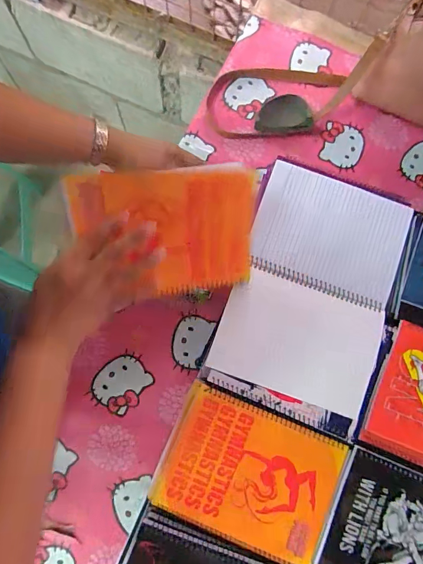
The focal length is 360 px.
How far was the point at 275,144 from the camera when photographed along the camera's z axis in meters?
0.595

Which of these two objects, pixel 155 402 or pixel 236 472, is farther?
pixel 155 402

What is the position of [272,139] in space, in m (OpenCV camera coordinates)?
(0.102, -0.236, 0.596)

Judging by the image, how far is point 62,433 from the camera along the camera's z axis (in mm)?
509

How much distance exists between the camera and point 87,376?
52.5cm

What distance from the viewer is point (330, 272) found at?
0.477 m

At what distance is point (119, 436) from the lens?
0.516 meters

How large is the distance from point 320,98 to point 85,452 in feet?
2.179

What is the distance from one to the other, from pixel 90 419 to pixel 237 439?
22.0cm

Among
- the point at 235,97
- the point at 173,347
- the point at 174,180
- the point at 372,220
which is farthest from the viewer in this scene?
the point at 235,97

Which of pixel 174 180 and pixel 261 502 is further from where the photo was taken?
pixel 261 502

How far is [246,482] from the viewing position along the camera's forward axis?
433mm

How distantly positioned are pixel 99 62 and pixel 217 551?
3.534 ft

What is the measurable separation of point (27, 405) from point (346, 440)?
36.2 centimetres

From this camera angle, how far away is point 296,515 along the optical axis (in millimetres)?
427

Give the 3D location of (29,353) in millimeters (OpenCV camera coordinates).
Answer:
(-178, 69, 349)

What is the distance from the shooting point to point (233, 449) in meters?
0.439

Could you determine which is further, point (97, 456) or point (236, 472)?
point (97, 456)

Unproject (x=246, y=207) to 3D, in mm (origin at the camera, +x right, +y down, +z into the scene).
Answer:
(41, -87, 419)

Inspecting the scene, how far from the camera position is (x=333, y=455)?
438 mm

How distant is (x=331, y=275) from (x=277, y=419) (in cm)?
19.7

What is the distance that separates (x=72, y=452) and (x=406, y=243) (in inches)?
21.68

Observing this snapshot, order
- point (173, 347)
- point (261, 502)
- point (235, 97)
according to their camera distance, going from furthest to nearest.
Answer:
point (235, 97) → point (173, 347) → point (261, 502)
